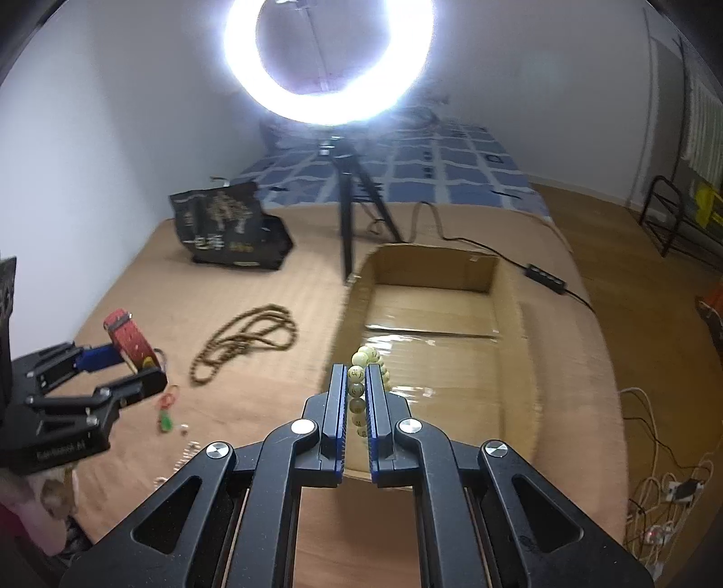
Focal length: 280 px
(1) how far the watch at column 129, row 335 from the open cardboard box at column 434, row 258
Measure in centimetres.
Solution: 32.2 centimeters
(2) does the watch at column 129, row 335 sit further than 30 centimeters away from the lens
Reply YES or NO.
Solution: NO
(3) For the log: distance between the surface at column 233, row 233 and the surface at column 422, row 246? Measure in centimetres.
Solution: 29.7 centimeters
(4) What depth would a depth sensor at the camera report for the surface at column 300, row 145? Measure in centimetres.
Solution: 103.2 centimeters
